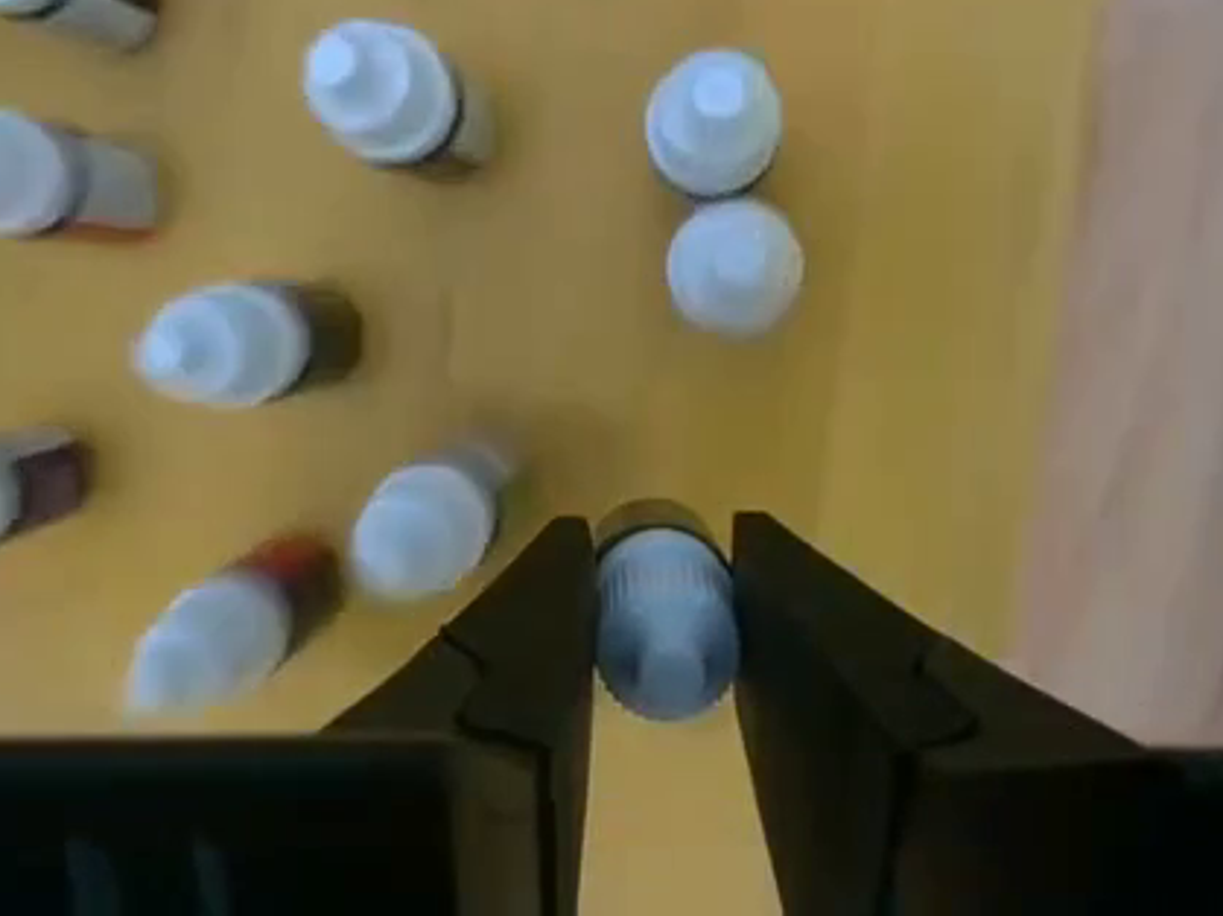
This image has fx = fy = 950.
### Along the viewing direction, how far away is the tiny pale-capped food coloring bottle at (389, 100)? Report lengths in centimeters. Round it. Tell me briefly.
Maybe 12 centimetres.

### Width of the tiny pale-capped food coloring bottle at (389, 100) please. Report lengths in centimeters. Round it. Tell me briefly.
I'd put it at 2 centimetres.

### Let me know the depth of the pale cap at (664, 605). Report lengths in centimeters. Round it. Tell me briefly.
That's 9 centimetres.

